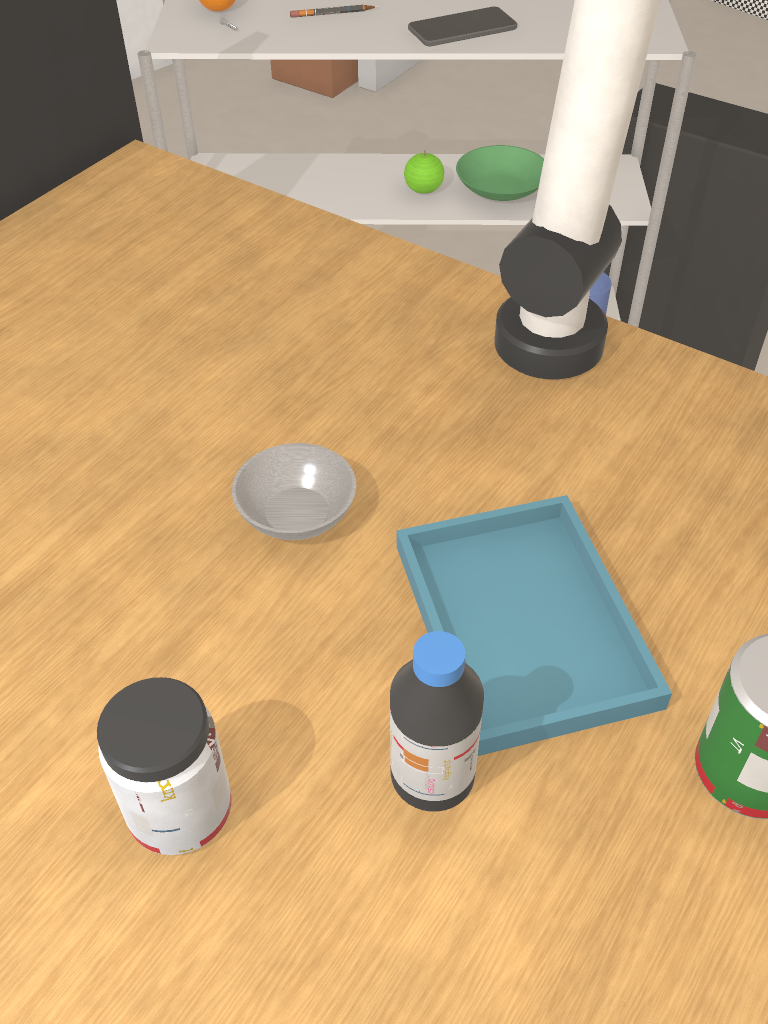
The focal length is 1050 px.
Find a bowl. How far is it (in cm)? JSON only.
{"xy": [294, 490], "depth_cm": 87.6}
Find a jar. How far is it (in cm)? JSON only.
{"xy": [164, 765], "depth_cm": 58.9}
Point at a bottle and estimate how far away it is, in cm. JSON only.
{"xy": [435, 724], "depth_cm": 61.1}
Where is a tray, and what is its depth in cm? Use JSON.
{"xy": [533, 621], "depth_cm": 78.4}
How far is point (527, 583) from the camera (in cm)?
80.8
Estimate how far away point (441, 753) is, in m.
0.63
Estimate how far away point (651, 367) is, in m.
0.98
